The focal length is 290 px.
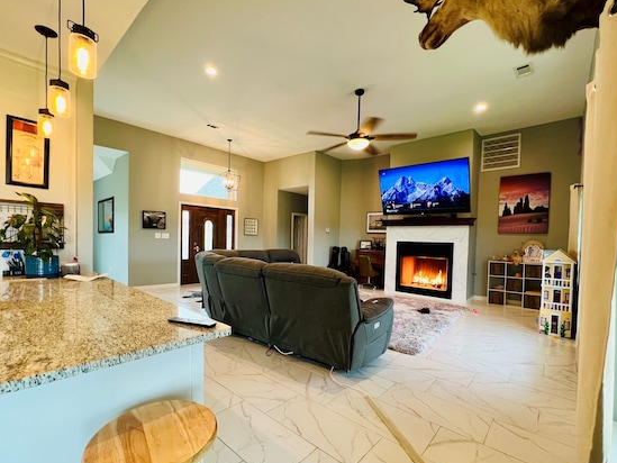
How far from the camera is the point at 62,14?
2.20 meters

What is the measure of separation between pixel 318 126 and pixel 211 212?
3364 mm

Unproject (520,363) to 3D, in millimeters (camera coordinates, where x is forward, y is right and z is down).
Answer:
(2711, 2015, 1258)

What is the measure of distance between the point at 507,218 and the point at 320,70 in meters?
4.28

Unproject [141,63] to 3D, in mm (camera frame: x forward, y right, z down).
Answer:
(3668, -2062, -2057)

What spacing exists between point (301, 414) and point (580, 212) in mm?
3659

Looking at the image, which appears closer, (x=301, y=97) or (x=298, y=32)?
(x=298, y=32)

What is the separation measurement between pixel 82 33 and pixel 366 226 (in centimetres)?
653

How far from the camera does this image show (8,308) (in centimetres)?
127

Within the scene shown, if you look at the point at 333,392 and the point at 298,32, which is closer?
the point at 333,392

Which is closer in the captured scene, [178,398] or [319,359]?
[178,398]

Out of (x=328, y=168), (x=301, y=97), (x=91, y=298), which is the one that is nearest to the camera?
(x=91, y=298)

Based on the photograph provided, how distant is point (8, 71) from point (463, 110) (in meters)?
5.52

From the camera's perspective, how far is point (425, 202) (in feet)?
18.7

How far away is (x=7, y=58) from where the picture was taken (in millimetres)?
2586

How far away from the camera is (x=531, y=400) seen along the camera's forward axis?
2086 mm

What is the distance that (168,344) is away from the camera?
896 millimetres

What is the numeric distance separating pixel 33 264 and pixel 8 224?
1.13 feet

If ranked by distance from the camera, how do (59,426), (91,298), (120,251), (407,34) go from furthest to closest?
(120,251)
(407,34)
(91,298)
(59,426)

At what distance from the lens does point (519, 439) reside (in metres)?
1.67

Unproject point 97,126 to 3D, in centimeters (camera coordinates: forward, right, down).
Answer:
(539, -387, -191)

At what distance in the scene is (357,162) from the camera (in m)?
7.77

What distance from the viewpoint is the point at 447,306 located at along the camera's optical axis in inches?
200
